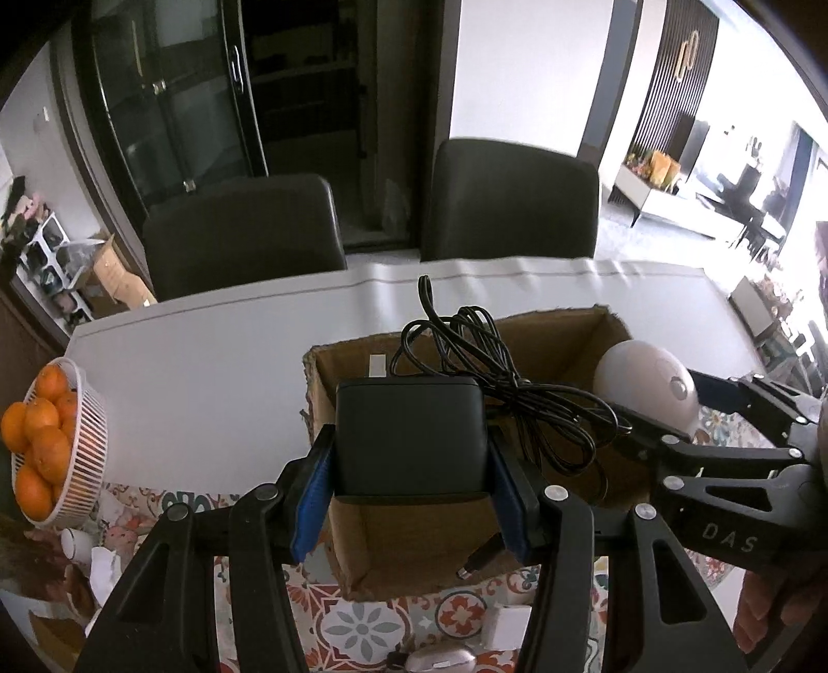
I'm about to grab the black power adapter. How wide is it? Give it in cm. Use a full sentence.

The breadth of the black power adapter is about 5.1 cm.

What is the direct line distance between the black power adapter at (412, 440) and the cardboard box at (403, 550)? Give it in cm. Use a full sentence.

A straight line from the black power adapter at (412, 440) to the cardboard box at (403, 550) would be 20.7 cm long.

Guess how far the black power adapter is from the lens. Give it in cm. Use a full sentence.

From where the picture was taken, the black power adapter is about 10.1 cm away.

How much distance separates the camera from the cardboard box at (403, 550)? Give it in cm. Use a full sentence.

Measured from the camera, the cardboard box at (403, 550) is 24.5 cm away.

